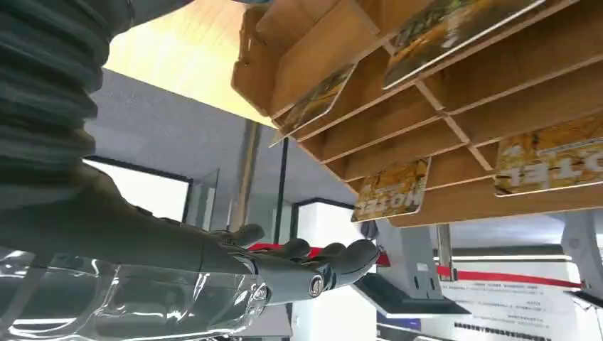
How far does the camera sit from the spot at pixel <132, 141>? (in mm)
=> 2351 mm.
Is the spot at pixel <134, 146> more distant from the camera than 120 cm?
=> yep
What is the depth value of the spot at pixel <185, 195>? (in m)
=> The depth is 3.068 m.
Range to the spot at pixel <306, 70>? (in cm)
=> The spot at pixel <306, 70> sits about 19.4 cm away.
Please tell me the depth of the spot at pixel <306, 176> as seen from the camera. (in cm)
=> About 287.2 cm from the camera.
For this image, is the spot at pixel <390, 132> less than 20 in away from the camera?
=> yep
